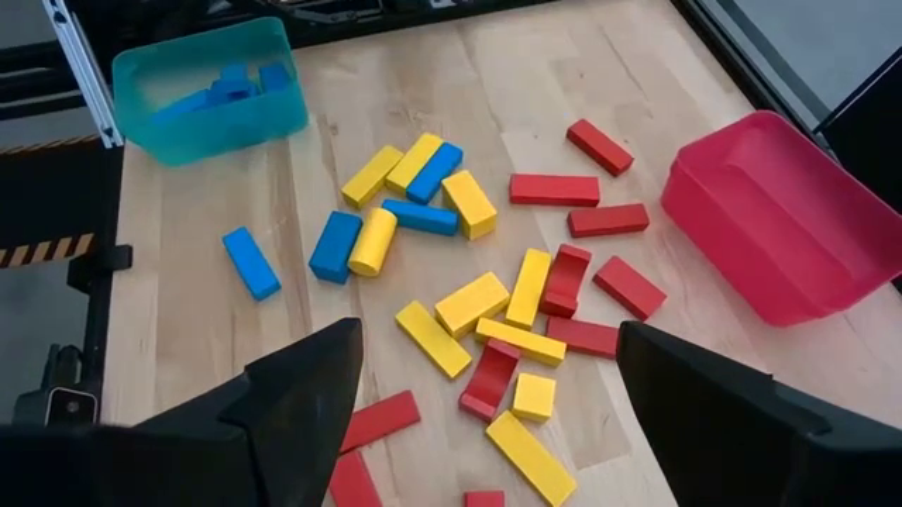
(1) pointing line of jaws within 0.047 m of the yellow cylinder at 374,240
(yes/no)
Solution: no
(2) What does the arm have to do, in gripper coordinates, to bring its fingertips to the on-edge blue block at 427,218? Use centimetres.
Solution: Go 3.4 cm left, 6.6 cm down and 33.2 cm forward.
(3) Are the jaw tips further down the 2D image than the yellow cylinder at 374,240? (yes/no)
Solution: Yes.
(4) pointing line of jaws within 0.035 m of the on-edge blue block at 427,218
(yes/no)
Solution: no
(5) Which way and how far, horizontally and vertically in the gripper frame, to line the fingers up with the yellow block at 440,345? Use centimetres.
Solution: Aligning the claw with the yellow block at 440,345 in the tool frame takes 2.1 cm left and 15.5 cm down.
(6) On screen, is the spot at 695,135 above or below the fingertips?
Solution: In the photo, the spot at 695,135 is above the fingertips.
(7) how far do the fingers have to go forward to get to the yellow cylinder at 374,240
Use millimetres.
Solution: About 311 mm.
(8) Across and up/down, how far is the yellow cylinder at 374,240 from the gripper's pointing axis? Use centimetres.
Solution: The in-plane displacement from the gripper axis to the yellow cylinder at 374,240 amounts to 8.4 cm left and 8.0 cm down.
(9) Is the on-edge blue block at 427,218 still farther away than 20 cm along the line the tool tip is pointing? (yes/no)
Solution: yes
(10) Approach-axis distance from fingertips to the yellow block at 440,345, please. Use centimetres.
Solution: Looks like 24.7 cm.
